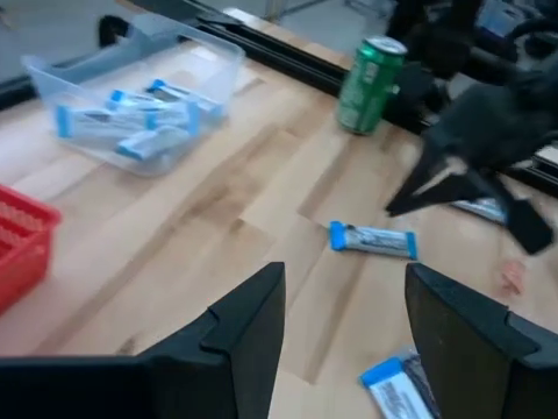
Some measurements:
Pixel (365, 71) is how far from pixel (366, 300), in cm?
29.3 centimeters
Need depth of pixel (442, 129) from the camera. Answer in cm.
28.3 centimeters
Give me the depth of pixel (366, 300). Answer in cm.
33.2 centimeters
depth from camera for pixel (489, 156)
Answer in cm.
24.8 centimeters
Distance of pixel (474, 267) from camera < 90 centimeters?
yes
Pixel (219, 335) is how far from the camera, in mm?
65 millimeters
